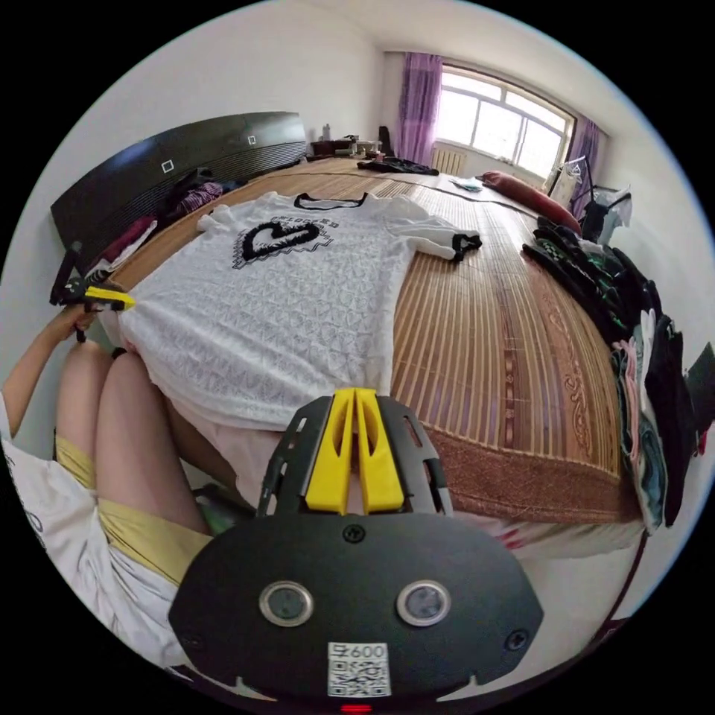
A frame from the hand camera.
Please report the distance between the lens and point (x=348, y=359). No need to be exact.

approx. 25 cm

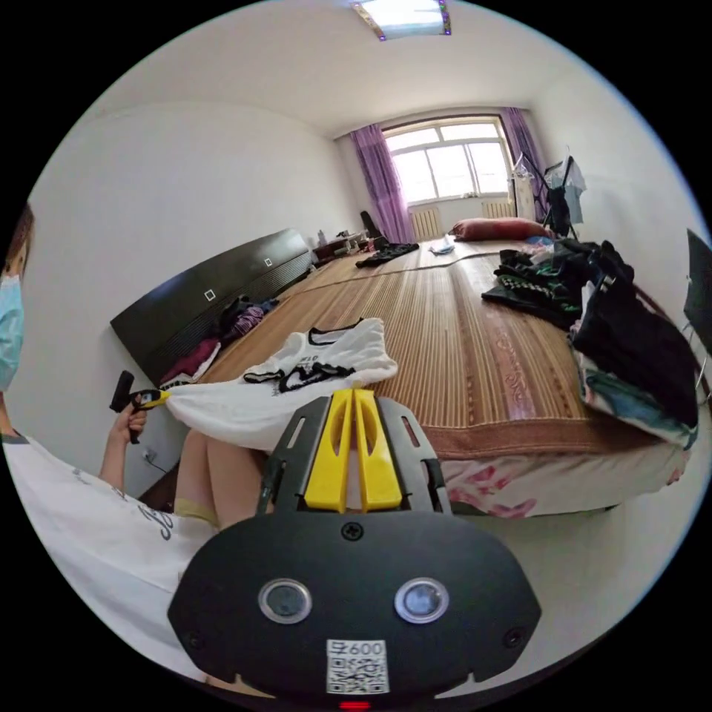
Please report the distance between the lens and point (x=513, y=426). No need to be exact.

approx. 31 cm

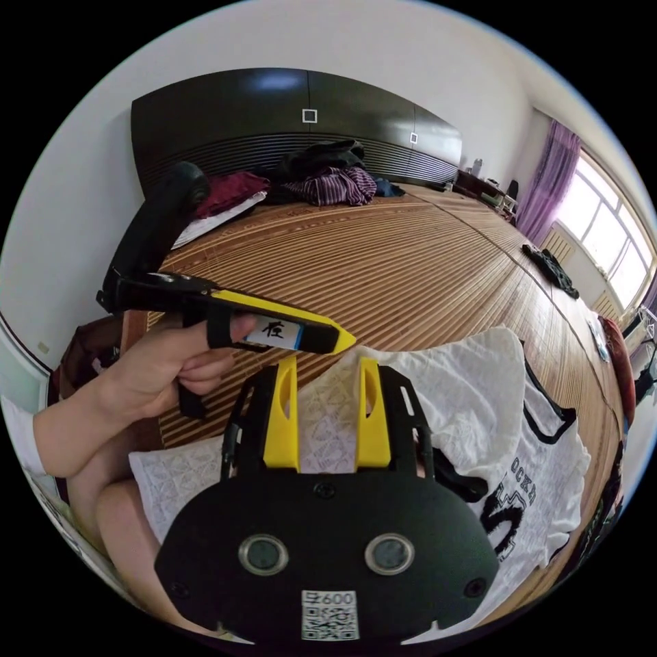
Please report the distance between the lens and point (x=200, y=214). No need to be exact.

approx. 38 cm

